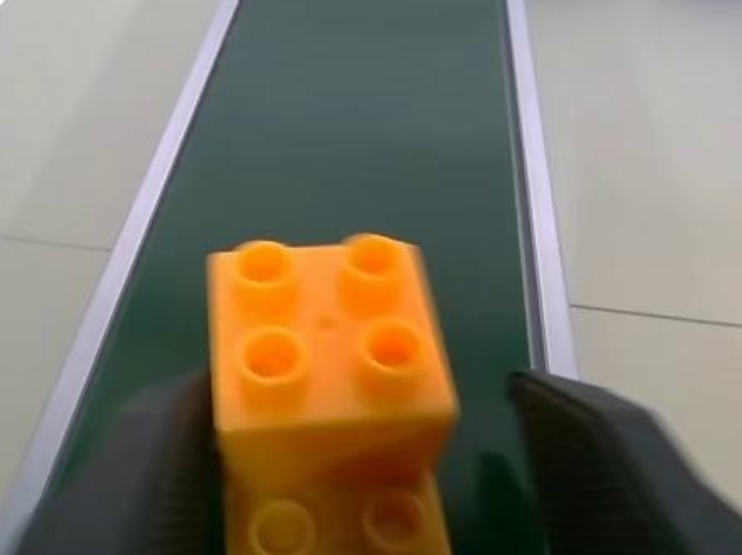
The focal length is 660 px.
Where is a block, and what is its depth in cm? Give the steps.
Location: (329, 417)
Edge pixels: (216, 433), (458, 414)
Size in the image = √((458 - 216)² + (433 - 414)²) = 243 px
Actual size ≈ 3.1 cm
Distance = focal length × actual size / size in the image = 660 × 3.1 / 243 = 8.4 cm
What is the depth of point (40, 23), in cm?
32.4
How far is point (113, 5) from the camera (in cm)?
33.5
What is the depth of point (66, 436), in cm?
10.3
